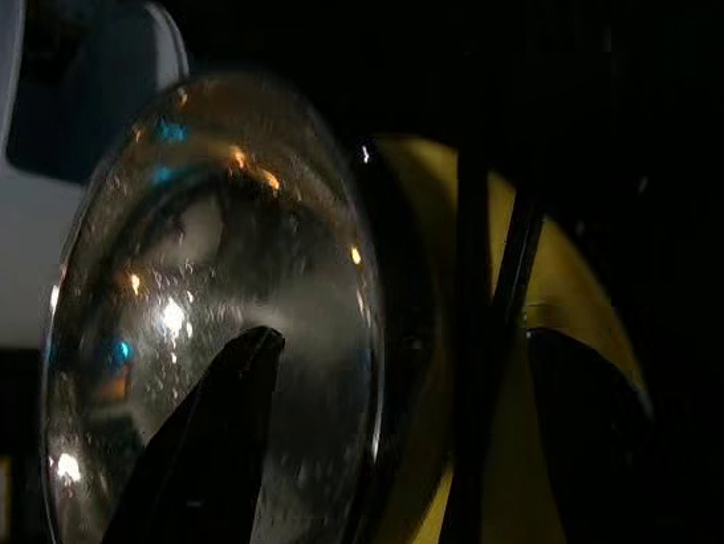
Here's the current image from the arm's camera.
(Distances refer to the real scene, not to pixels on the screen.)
How far is the point at (51,19) away from the point at (139,258)? 27.8 centimetres
What's the additional depth of the point at (110,287) compared with the point at (370,201)? 9.7 centimetres
Give me the depth of the point at (117,361). 20.4 centimetres
How much farther than the point at (118,242) is the point at (51,19) from the camera? 17.3 centimetres
